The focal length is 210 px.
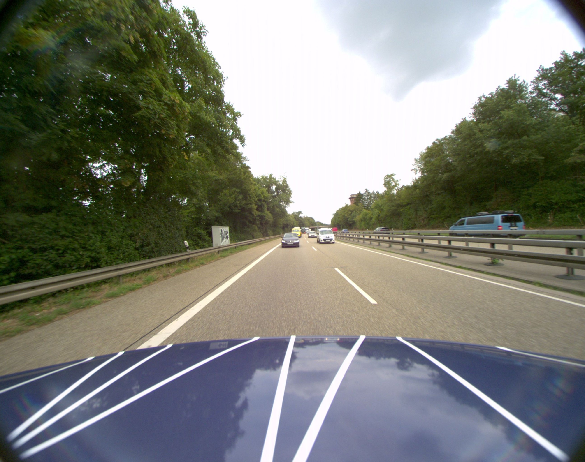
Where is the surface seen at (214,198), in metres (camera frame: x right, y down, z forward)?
(-9.62, -4.20, 25.06)

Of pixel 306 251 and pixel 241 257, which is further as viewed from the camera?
pixel 306 251

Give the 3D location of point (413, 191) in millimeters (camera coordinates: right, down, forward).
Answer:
(24291, -8481, 41720)

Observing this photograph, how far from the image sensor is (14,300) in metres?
3.77

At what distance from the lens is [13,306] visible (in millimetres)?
3726

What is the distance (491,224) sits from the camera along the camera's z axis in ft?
49.3

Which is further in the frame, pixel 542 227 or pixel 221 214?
pixel 221 214

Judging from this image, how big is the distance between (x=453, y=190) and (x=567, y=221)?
1375 cm

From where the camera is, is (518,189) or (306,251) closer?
(306,251)

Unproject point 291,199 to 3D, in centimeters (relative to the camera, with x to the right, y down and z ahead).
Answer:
(-71, -953, 5895)

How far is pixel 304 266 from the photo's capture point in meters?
9.83

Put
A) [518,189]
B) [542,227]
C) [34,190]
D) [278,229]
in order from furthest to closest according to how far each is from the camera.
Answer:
[278,229] > [518,189] > [542,227] > [34,190]

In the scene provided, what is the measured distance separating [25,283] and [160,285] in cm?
406

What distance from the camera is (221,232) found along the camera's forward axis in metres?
16.3

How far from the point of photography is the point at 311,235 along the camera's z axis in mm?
47224

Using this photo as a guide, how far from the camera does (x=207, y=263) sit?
11182mm

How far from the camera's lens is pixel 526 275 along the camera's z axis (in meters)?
6.14

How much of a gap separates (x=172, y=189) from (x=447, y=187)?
37381mm

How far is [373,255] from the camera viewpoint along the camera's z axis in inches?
503

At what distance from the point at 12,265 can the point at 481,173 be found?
36.1m

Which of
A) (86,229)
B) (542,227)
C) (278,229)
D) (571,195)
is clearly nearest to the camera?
(86,229)

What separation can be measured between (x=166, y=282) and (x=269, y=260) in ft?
19.0

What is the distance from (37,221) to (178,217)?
255 inches
